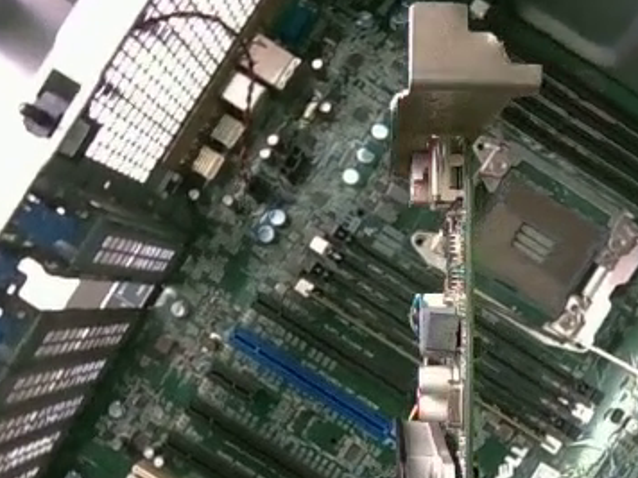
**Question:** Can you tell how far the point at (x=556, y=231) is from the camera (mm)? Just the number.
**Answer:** 334

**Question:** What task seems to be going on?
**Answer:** Installing or removing a computer expansion card.

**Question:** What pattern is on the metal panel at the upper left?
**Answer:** It has a grid of small, light-coloured holes.

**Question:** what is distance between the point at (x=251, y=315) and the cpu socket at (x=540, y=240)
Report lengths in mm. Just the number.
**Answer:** 146

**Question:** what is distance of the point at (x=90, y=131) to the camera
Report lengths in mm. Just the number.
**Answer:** 229

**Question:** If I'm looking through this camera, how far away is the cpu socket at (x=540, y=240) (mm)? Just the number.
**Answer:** 337

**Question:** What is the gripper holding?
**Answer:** No gripper fingers are clearly visible, but a circuit card with a metal bracket is held up close to the camera, seen edge-on.

